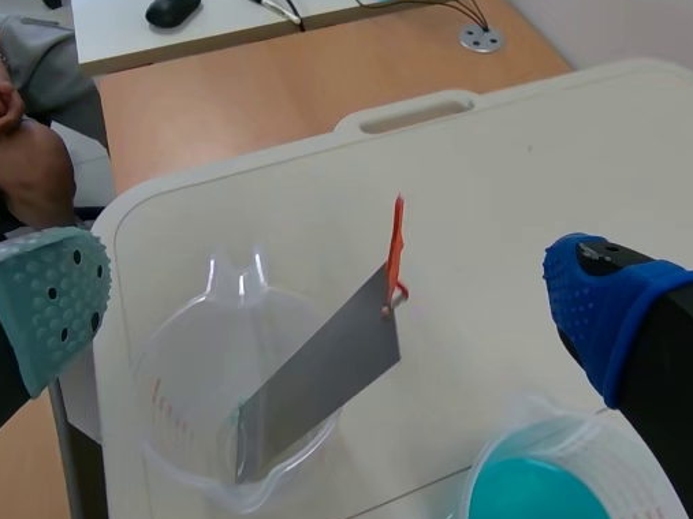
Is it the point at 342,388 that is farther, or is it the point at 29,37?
the point at 29,37

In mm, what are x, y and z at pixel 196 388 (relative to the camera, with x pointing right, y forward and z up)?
(-77, 281, -66)

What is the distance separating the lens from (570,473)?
0.256 m

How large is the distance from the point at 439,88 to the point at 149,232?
0.545m

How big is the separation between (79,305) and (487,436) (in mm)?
249

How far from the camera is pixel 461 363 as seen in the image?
32.2cm

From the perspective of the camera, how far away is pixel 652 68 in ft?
1.517

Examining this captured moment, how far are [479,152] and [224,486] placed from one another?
0.959ft

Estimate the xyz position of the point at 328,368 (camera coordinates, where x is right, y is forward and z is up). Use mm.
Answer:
(-7, 223, -45)

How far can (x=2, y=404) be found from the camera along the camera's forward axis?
0.090m

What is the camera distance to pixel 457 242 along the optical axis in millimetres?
369

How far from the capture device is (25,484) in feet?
1.644

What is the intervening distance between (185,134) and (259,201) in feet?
1.317

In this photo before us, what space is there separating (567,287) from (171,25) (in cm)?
90.1

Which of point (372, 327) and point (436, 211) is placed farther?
point (436, 211)

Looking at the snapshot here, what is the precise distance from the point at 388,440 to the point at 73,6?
0.933 meters

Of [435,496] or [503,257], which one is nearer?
[435,496]

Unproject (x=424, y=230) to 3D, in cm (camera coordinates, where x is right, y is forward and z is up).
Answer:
(5.5, 37.6, 2.1)

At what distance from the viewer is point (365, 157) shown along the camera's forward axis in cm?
41.0

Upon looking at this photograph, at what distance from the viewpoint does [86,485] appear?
1.713 ft

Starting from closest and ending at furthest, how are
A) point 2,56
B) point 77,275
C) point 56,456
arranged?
point 77,275 < point 56,456 < point 2,56

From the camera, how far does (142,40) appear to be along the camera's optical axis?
842mm

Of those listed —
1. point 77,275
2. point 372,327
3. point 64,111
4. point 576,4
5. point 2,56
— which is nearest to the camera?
point 77,275
